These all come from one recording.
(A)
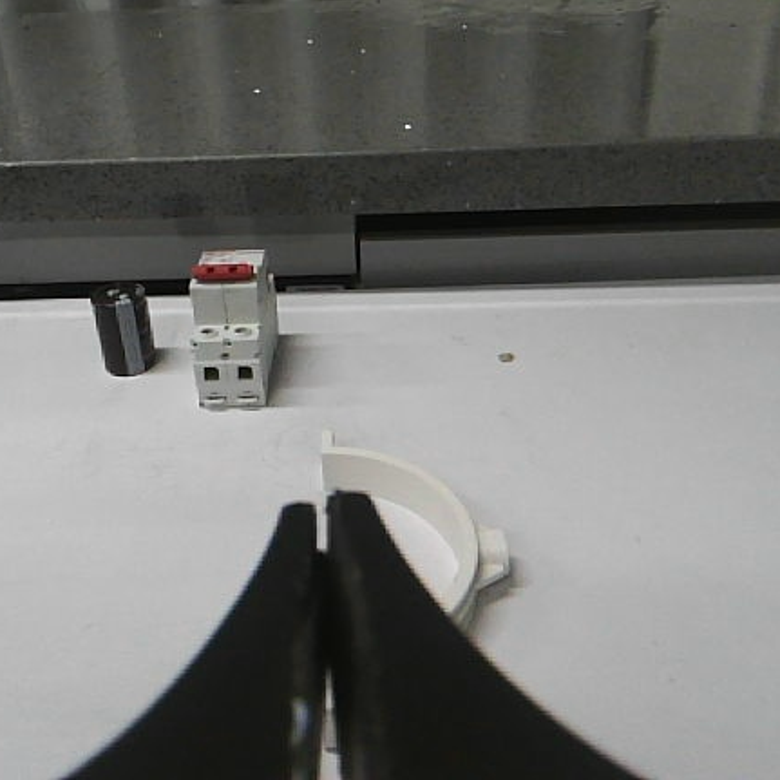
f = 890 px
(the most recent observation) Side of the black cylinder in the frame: left.
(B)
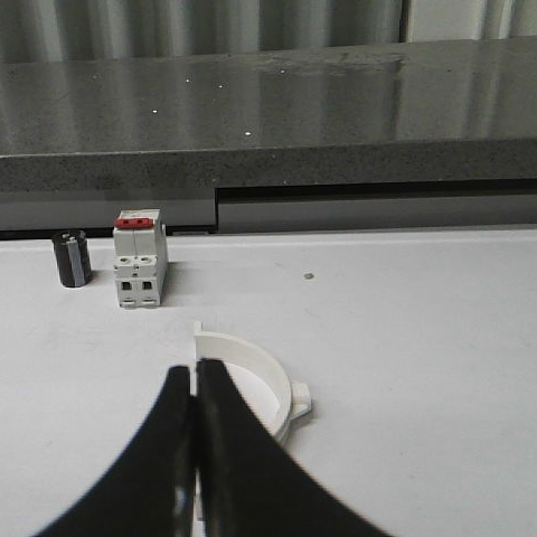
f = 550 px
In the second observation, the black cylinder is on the left.
